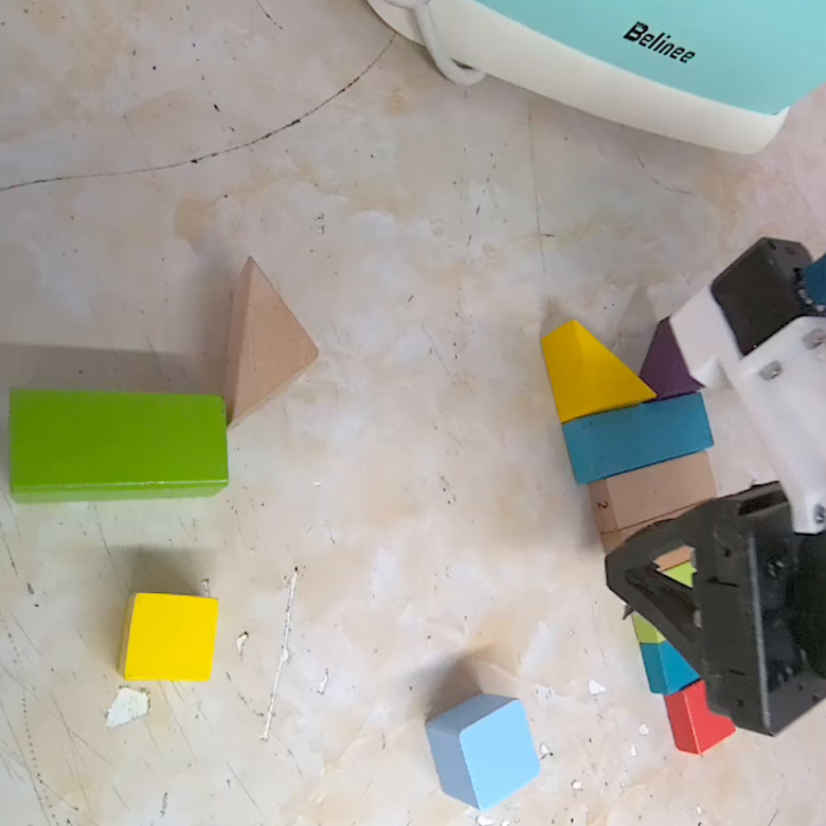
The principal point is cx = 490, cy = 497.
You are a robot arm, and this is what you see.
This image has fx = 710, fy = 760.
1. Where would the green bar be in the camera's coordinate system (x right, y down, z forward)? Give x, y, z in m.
(-0.119, -0.011, 0.219)
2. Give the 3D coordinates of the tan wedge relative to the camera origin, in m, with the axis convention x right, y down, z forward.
(-0.084, -0.044, 0.248)
